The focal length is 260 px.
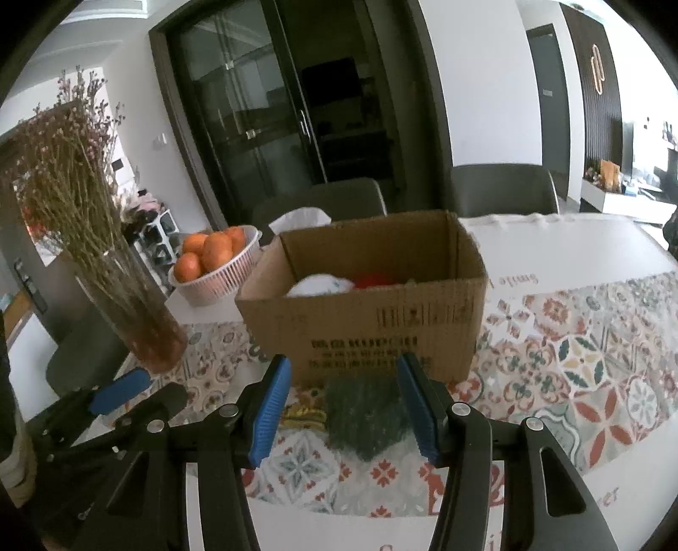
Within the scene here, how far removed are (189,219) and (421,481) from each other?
1946mm

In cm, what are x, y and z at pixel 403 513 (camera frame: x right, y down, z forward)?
(5.8, 21.2, 17.8)

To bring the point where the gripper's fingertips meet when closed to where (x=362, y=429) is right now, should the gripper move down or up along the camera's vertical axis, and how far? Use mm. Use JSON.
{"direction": "down", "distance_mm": 97}

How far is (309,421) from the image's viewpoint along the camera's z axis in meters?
0.264

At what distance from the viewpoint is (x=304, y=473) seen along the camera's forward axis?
23.3cm

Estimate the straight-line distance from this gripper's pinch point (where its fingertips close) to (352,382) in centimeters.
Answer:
16.4

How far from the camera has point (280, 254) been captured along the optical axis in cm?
34.7

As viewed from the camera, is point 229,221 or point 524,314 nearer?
point 524,314

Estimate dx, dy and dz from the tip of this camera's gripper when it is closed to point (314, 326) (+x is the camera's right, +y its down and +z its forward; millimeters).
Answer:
(-28, -4, 110)

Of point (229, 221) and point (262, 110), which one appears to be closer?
point (262, 110)

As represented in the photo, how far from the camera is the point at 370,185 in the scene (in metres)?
0.613

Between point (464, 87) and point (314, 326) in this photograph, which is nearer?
point (314, 326)

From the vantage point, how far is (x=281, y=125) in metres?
1.262

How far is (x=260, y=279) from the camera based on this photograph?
11.45 inches

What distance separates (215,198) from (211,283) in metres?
1.376

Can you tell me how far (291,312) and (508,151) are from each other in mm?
1508

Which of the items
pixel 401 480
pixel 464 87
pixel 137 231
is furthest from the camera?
pixel 137 231

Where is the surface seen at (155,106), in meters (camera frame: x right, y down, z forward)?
(-1.223, -1.209, 1.031)

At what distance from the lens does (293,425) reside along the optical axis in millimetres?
279

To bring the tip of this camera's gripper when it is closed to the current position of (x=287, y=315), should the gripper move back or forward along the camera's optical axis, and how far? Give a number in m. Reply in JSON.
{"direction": "forward", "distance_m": 0.106}

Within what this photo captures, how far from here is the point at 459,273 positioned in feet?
0.931

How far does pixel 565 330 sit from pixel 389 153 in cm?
145.7

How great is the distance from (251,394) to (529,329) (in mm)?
367

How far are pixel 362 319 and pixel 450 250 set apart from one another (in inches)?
6.61

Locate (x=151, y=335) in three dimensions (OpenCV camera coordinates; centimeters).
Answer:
(-34.3, 7.7, 37.1)

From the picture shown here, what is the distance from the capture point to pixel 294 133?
4.241ft

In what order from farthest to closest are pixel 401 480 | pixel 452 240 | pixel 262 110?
pixel 262 110
pixel 452 240
pixel 401 480
